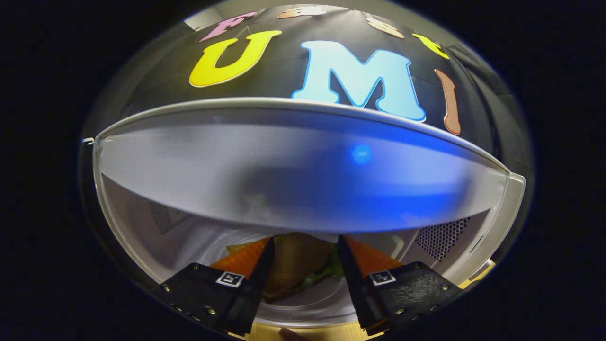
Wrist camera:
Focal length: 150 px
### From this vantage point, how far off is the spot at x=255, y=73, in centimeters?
Approximately 29.4 cm.

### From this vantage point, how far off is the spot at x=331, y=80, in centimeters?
Approximately 29.6 cm.

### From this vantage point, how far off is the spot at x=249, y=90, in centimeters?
Approximately 30.5 cm.

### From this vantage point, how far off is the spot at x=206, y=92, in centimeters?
Approximately 29.9 cm.

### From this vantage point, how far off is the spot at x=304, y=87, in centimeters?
Approximately 30.3 cm.

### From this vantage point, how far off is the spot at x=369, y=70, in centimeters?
Approximately 28.1 cm.

